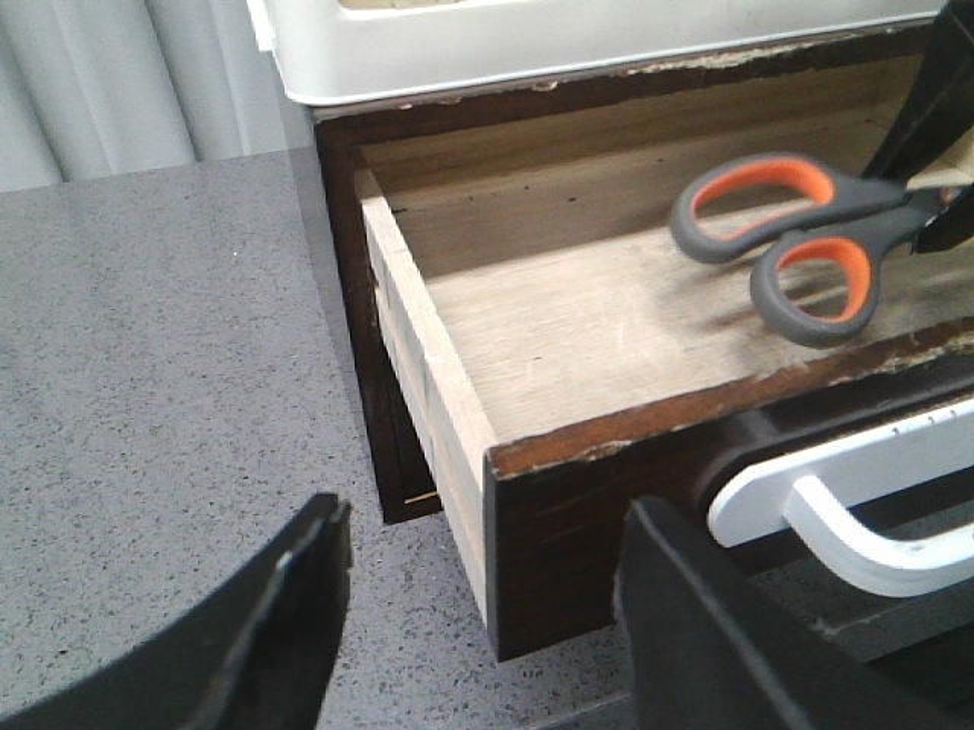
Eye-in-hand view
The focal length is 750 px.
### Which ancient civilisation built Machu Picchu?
The Inca

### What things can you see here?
An open drawer with a white handle, a pair of scissors, dark gripper fingers, a white bin or container on top, a speckled grey surface and a pale curtain-like backdrop.

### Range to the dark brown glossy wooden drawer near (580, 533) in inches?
7 in

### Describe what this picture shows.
A close view of an open wooden drawer with a pair of scissors held over it by a dark gripper, while another pair of dark gripper fingers reaches in from the bottom edge.

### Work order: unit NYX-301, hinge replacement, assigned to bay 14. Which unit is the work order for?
NYX-301

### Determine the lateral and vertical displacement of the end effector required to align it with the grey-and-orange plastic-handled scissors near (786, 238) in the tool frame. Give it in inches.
4 in to the right / 0 in up

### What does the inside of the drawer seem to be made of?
It looks like pale, unfinished wood.

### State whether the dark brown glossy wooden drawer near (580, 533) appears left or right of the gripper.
right

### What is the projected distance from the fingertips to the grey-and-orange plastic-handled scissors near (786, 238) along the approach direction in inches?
7 in

